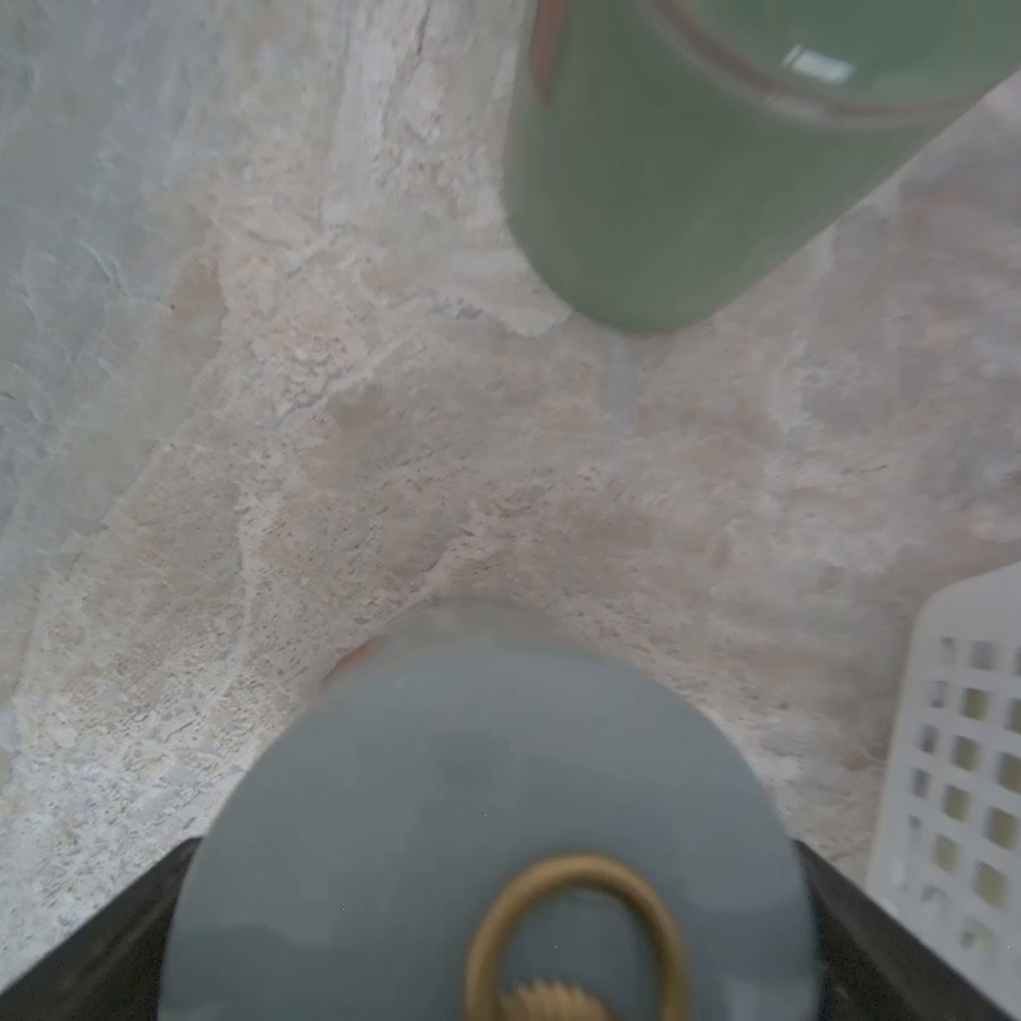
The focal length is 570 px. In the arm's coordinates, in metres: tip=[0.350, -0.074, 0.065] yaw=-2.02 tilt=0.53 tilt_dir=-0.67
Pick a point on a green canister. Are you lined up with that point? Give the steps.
Green canister: pixel (708, 125)
Going straight down, the gripper lands at: (474, 745)
Gap right in the image ≈ 0.026 m
Gap up in the image ≈ 0.101 m
Image right, in the arm's axes = (cos(yaw), sin(yaw)) = (cos(-2.02), sin(-2.02)) = (-0.434, -0.901)
Image up, in the arm's axes = (-sin(yaw), cos(yaw)) = (0.901, -0.434)
Move = gap right × image right + gap up × image up = 0.026 × (-0.434, -0.901) + 0.101 × (0.901, -0.434) = (0.080, -0.067) m
New position = tip + move = (0.350, -0.074) + (0.080, -0.067) = (0.430, -0.141) m
Length of the move = √(0.080² + (-0.067)²) = 0.104 m
Lined up (within 0.02 m)? 0.104 ≥ 0.02, so no
